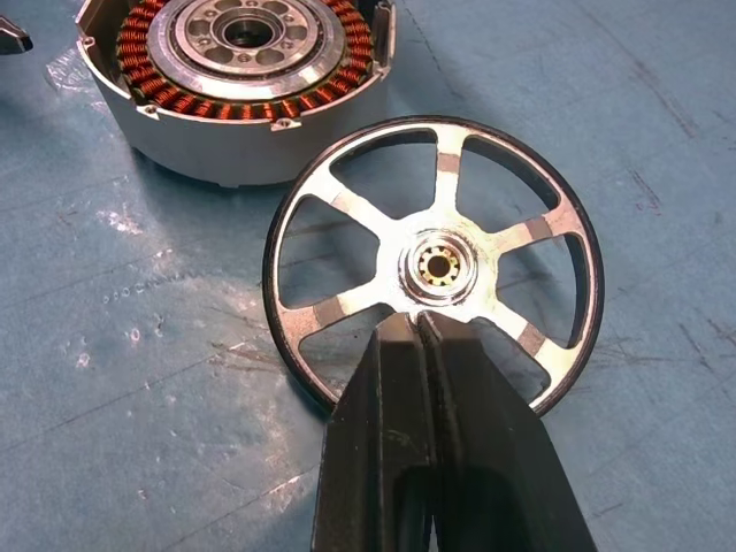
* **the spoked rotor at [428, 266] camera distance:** 4.2 in
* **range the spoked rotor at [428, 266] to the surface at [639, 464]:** 3.2 in
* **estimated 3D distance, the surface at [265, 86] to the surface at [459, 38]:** 4.1 in
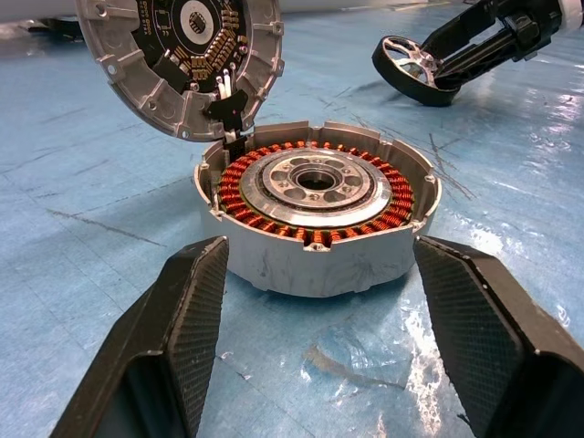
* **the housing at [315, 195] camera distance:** 5.4 in
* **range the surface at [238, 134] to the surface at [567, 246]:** 6.3 in
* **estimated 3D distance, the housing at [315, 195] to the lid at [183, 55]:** 3.0 in
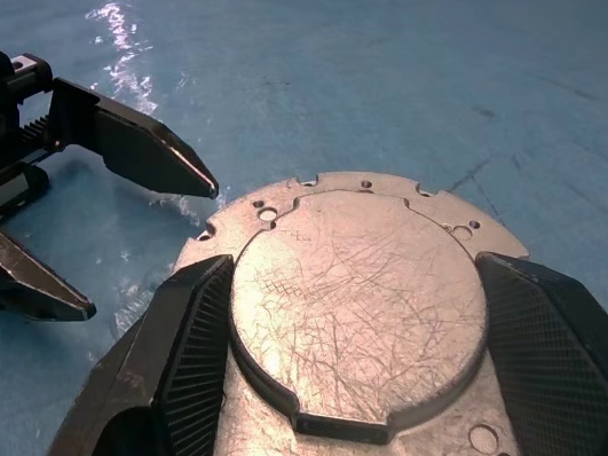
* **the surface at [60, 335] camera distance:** 5.3 in
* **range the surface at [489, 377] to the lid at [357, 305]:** 1.2 in
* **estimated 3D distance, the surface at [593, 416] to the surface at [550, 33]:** 11.3 in
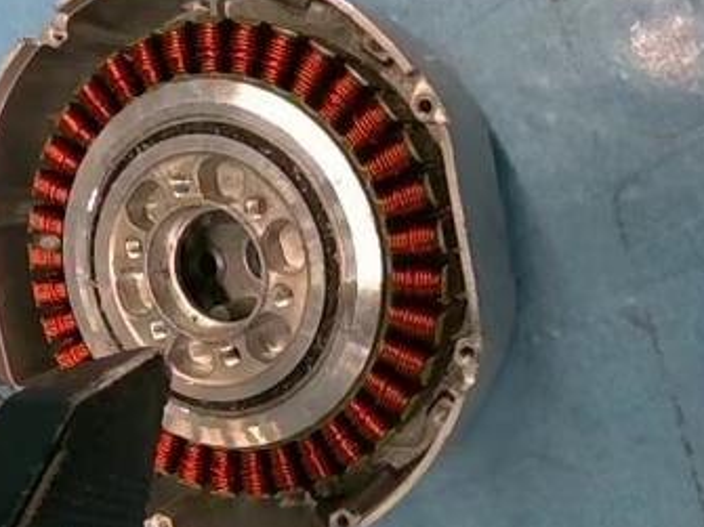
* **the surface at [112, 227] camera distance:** 5.7 in
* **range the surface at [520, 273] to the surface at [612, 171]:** 0.9 in
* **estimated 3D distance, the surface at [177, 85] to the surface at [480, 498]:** 3.6 in
